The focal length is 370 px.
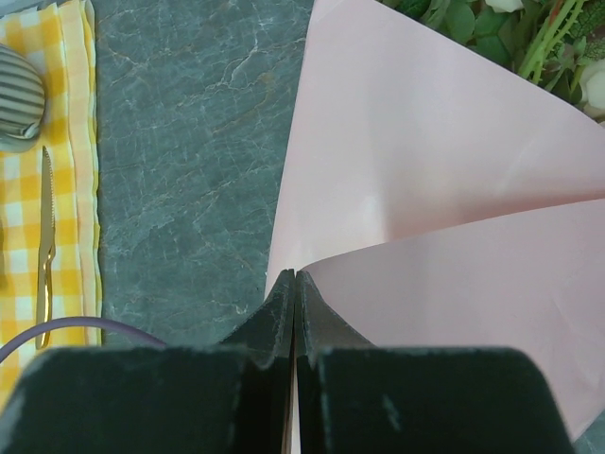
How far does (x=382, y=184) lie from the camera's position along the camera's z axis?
0.272 m

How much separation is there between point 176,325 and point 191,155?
0.157 meters

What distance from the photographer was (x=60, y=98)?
38.0cm

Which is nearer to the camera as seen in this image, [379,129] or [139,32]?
[379,129]

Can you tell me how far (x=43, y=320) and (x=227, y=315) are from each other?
8.87 inches

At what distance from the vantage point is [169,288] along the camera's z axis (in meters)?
0.344

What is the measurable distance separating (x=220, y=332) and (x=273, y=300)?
23.6 cm

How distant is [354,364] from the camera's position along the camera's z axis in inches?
1.31

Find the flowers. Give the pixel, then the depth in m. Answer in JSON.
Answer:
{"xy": [544, 43], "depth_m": 0.210}

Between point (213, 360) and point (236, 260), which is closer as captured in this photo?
point (213, 360)

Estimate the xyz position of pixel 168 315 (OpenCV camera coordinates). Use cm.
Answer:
(-12.4, 8.2, 34.5)

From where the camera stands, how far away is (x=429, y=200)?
0.860 feet

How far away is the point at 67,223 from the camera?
1.244 feet

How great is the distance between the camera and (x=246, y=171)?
1.038 ft

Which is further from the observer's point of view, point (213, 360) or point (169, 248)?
point (169, 248)

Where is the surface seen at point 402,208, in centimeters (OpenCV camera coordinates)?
(7.3, -1.4, 26.7)

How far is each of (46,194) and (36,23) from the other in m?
0.182

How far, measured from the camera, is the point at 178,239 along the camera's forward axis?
1.116ft
